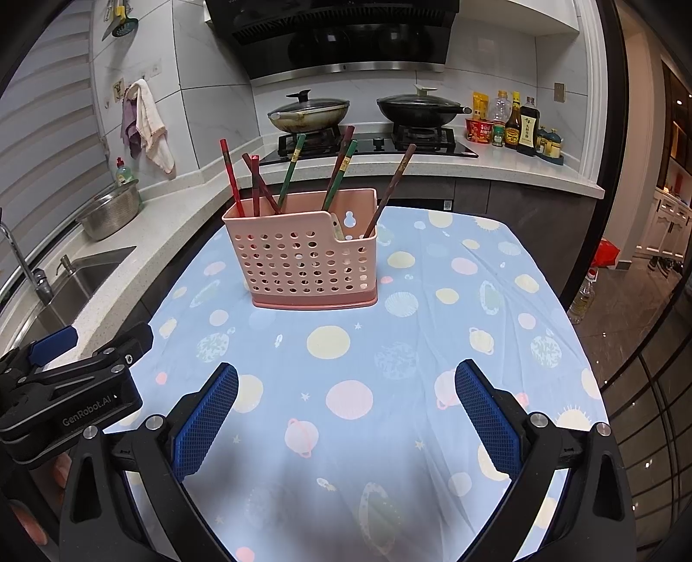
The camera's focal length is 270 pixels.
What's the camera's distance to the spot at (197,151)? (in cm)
about 70.6 cm

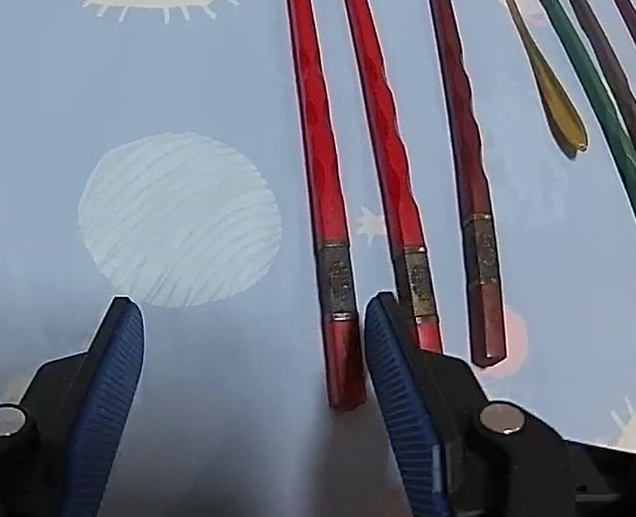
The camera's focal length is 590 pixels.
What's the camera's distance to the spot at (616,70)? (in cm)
about 19.9 cm

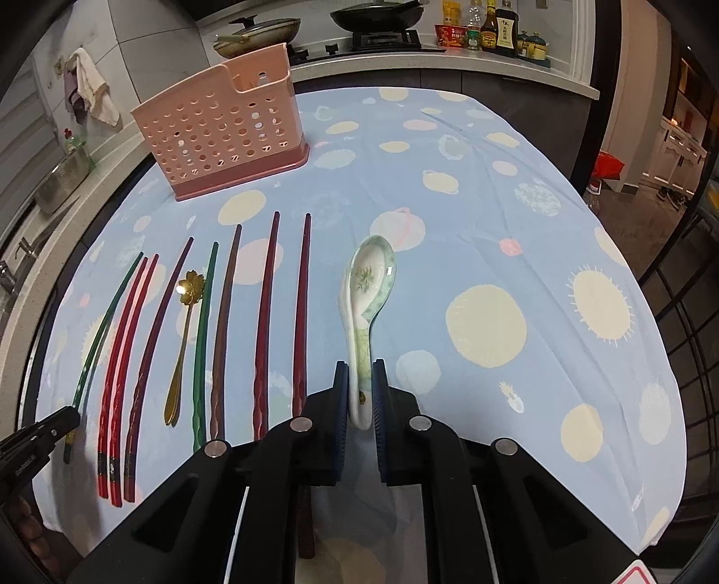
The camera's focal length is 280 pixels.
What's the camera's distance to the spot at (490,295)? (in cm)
about 16.5 cm

